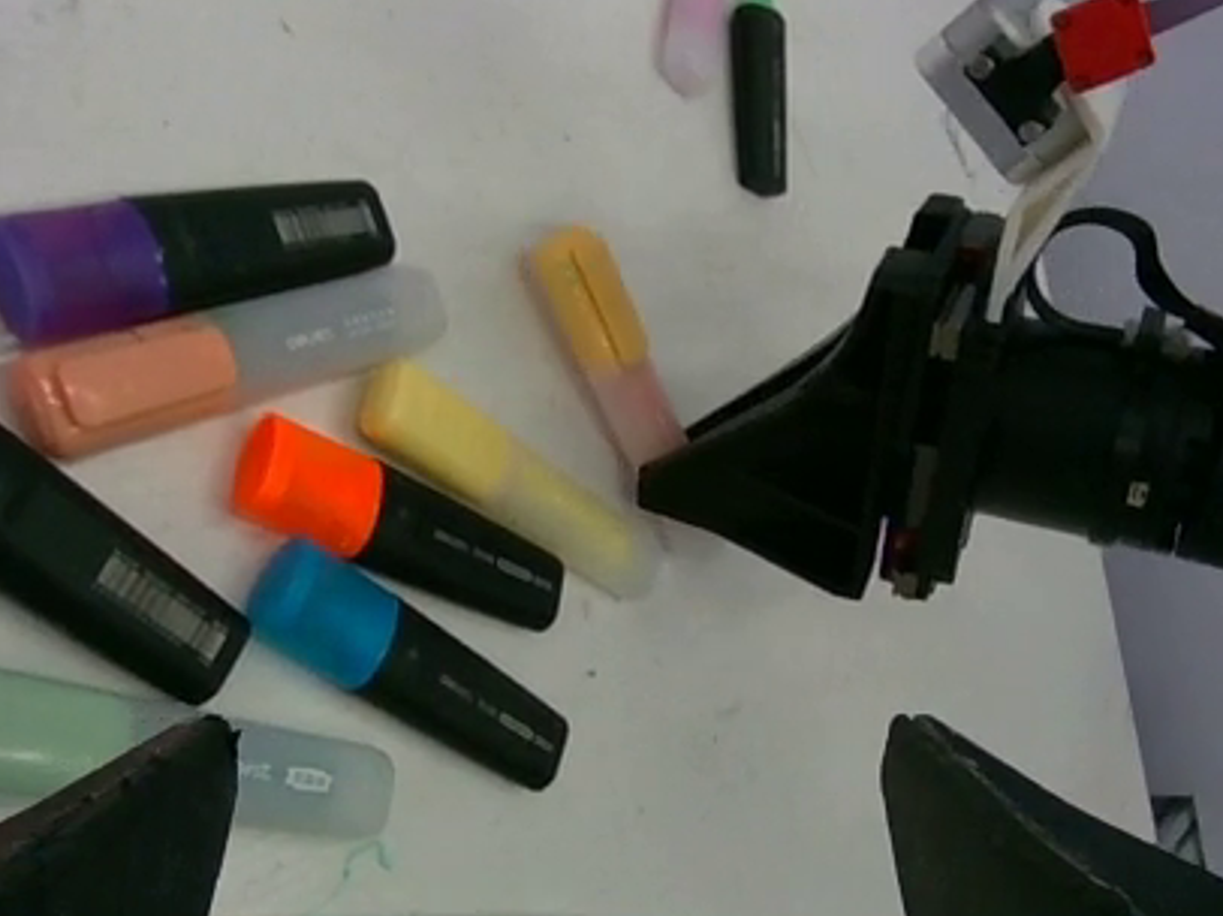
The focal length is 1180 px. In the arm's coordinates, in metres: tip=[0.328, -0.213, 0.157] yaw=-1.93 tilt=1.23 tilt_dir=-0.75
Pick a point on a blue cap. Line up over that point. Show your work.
Blue cap: pixel (314, 604)
Where the gripper would land: (75, 753)
Offset right in the picture ≈ 0.046 m
Offset up in the picture ≈ 0.035 m
Picture right, in the arm's axes = (cos(yaw), sin(yaw)) = (cos(-1.93), sin(-1.93)) = (-0.352, -0.936)
Picture up, in the arm's axes = (-sin(yaw), cos(yaw)) = (0.936, -0.352)
Move = offset right * picture right + offset up * picture up = 0.046 * (-0.352, -0.936) + 0.035 * (0.936, -0.352) = (0.017, -0.055) m
Target = tip + move = (0.328, -0.213) + (0.017, -0.055) = (0.345, -0.268) m
Length of the move = sqrt(0.017^2 + (-0.055)^2) = 0.058 m
Lined up to begin with (within 0.02 m)? 0.058 >= 0.02, so no
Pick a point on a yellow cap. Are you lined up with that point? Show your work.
Yellow cap: pixel (570, 269)
Where the gripper would land: (75, 753)
Offset right in the picture ≈ 0.129 m
Offset up in the picture ≈ 0.149 m
Picture right, in the arm's axes = (cos(yaw), sin(yaw)) = (cos(-1.93), sin(-1.93)) = (-0.352, -0.936)
Picture up, in the arm's axes = (-sin(yaw), cos(yaw)) = (0.936, -0.352)
Move = offset right * picture right + offset up * picture up = 0.129 * (-0.352, -0.936) + 0.149 * (0.936, -0.352) = (0.094, -0.173) m
Target = tip + move = (0.328, -0.213) + (0.094, -0.173) = (0.422, -0.386) m
Length of the move = sqrt(0.094^2 + (-0.173)^2) = 0.197 m
Lined up (within 0.02 m)? 0.197 >= 0.02, so no
